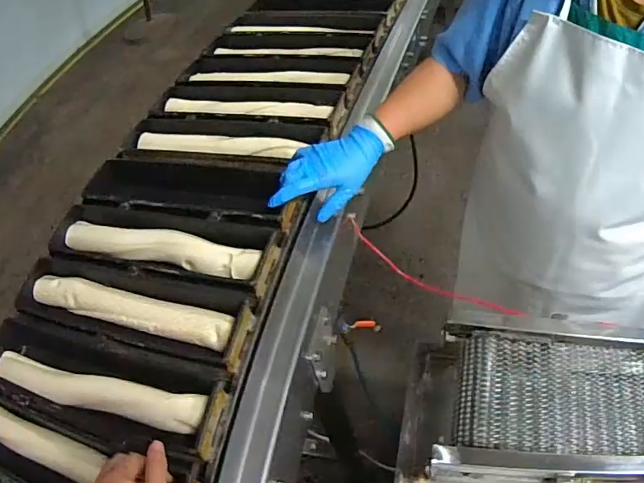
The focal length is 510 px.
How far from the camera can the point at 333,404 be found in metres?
1.14

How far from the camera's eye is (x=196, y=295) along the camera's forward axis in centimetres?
64.3

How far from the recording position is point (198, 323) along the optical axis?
620mm

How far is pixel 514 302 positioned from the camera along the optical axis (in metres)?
0.82

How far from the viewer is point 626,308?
74.2cm

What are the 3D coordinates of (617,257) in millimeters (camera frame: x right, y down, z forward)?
(412, 22, 627)

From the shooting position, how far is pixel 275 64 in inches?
39.53

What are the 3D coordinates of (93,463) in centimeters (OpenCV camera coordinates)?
(-27.9, 24.1, 50.3)

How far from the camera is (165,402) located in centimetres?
54.8

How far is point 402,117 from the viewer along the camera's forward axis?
2.421 ft

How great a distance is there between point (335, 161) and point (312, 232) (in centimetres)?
11.1

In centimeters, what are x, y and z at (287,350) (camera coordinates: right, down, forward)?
(-4.7, 13.4, 63.2)

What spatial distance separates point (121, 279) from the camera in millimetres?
670

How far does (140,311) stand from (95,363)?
0.09 metres
